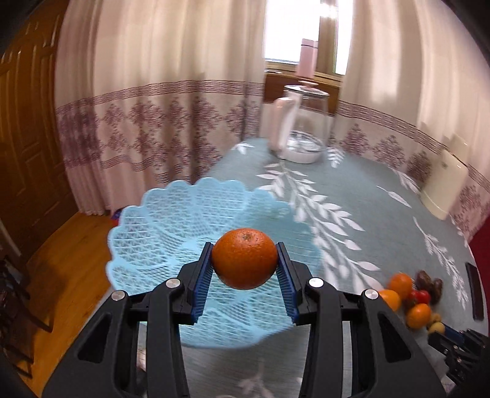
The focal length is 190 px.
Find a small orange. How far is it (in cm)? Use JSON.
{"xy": [244, 256], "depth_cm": 9.8}
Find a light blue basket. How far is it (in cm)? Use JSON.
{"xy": [159, 235], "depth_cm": 21.1}
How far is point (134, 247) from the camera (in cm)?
17.2
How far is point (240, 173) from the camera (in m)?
0.377
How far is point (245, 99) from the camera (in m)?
0.595
